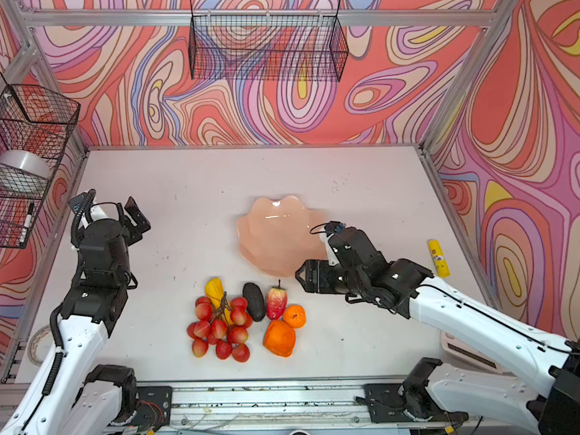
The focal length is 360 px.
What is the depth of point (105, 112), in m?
1.17
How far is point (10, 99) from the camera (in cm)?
83.4
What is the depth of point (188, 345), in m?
0.82
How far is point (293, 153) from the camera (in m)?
1.27
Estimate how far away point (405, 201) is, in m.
1.11
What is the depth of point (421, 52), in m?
1.03
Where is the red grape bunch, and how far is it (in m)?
(212, 326), 0.791 m
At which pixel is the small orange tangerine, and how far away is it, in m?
(294, 314), 0.832 m
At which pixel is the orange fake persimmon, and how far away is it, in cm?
(279, 335), 78.3 cm
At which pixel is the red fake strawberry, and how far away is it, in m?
(276, 297), 0.850 m
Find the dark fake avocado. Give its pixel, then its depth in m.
(256, 305), 0.845 m
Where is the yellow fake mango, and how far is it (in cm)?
(214, 287), 87.1 cm
